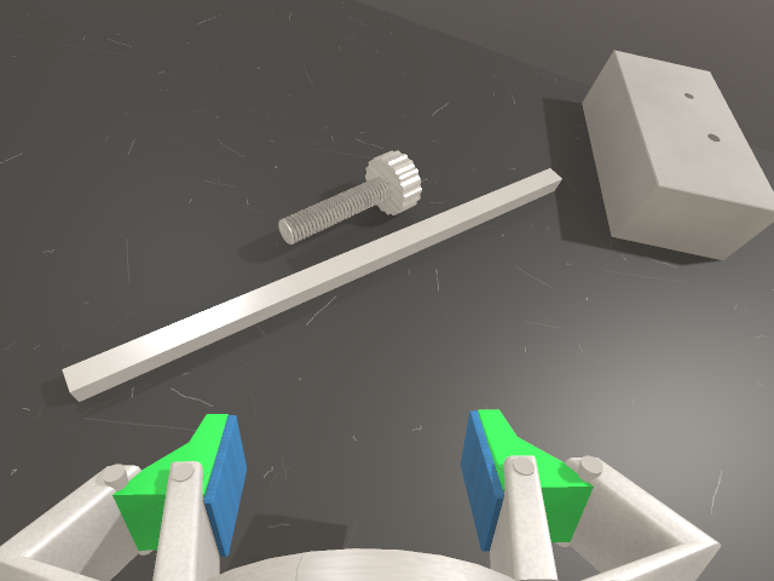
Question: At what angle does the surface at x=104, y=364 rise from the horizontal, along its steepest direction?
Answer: 0°.

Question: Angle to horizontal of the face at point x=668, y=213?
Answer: 90°.

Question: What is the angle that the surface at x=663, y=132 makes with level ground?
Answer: 0°.

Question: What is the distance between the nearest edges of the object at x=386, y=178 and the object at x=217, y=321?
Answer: 0.9 centimeters.

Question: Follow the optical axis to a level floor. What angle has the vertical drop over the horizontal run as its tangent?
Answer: 54°.

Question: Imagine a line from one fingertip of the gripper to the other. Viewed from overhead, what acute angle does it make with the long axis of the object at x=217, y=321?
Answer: 32°.

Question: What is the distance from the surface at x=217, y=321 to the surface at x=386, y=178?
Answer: 10.2 centimeters.

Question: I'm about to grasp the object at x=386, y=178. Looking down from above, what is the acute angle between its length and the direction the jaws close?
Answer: 36°.

